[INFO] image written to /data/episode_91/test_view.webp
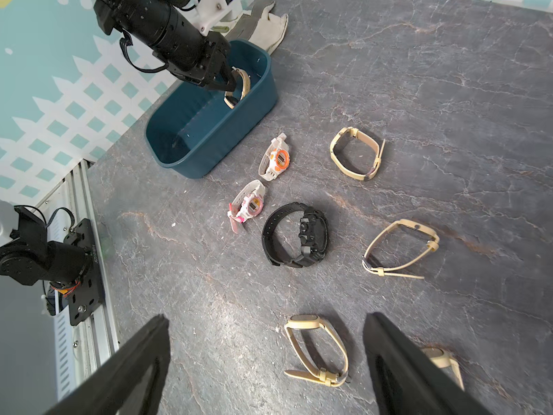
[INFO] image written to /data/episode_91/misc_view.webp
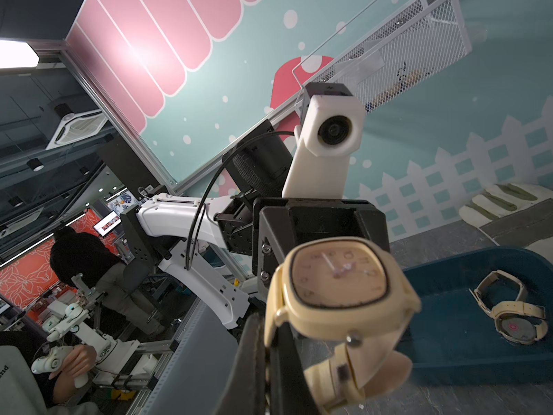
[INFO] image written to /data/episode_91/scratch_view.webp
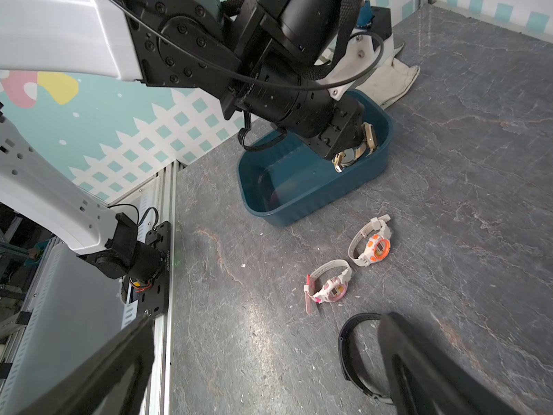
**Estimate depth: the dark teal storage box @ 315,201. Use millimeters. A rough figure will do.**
354

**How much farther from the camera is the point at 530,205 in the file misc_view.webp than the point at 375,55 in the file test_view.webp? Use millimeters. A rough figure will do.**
105

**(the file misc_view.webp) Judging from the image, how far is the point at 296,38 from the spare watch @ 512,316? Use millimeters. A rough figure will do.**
591

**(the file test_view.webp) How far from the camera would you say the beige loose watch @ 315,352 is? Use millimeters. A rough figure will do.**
256

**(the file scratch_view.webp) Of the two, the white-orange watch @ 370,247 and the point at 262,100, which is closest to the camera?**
point at 262,100

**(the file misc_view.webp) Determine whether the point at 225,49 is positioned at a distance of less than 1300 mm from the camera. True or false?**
True

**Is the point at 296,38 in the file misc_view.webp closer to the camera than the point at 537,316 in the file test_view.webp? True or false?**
False

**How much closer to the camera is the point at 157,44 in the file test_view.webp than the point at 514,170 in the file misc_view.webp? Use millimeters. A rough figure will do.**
242

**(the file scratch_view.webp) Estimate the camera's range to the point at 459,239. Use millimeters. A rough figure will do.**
287

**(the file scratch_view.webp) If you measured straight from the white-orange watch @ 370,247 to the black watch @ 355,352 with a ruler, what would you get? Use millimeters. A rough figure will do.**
114

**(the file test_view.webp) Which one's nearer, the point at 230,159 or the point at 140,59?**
point at 230,159

